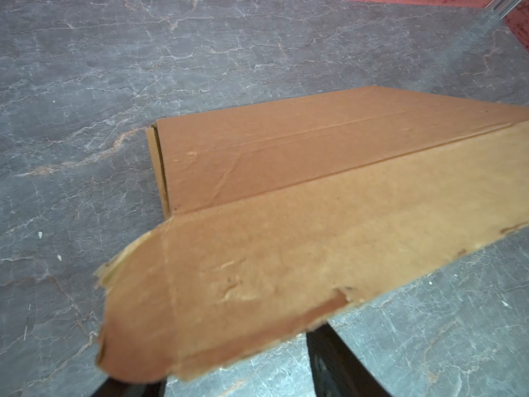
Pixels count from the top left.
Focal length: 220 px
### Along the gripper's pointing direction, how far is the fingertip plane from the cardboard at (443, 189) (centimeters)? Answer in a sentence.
The cardboard at (443, 189) lies ahead of the gripper tips, along the gripper axis, by 2.3cm.

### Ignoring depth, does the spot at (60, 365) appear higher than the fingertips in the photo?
No.

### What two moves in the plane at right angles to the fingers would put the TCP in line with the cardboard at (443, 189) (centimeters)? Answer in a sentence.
For the TCP to aim directly at the cardboard at (443, 189), the required in-plane correction is 8.7cm to the right and 4.8cm up.

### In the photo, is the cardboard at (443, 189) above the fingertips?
Yes.

